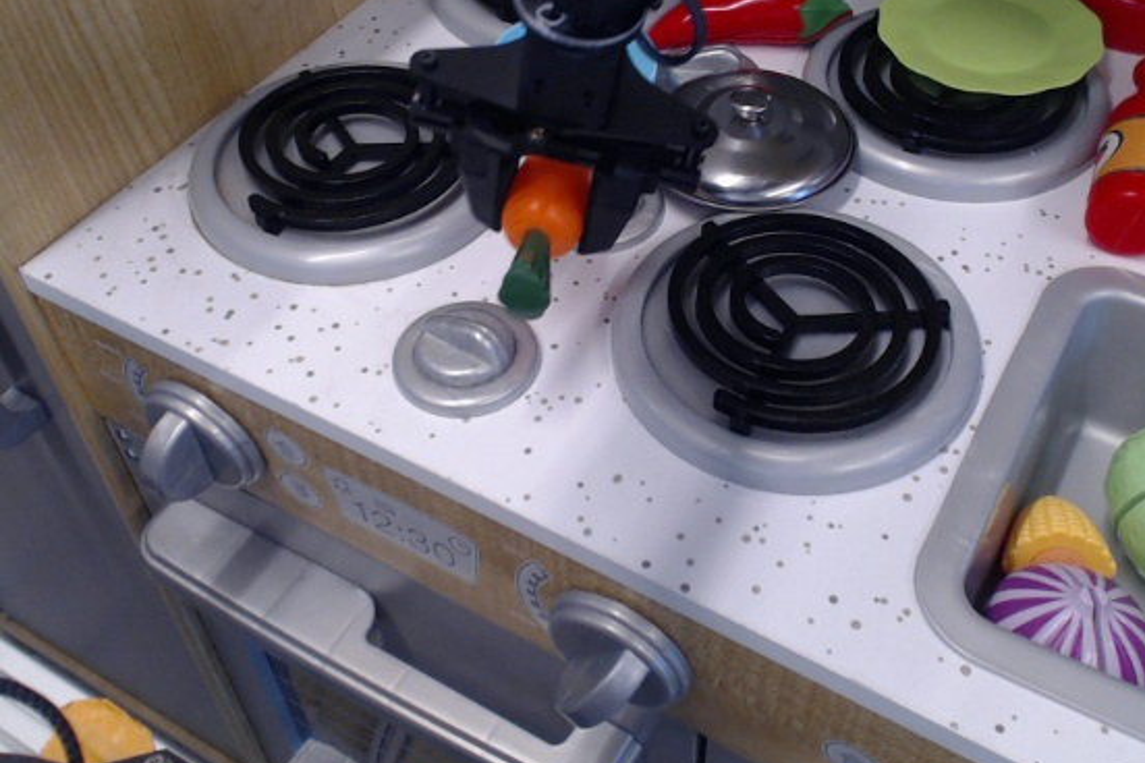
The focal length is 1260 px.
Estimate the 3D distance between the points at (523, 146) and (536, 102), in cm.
3.1
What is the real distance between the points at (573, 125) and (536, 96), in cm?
1.6
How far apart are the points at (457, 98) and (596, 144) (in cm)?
4.9
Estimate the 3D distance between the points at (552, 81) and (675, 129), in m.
0.045
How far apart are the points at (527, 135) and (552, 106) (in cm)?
2.6
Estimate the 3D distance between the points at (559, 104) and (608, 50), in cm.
3.6
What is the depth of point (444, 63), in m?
0.409
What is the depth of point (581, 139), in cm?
42.5
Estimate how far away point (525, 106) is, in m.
0.402
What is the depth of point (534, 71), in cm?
38.8
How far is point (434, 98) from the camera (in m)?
0.421
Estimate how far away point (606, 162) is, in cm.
42.7
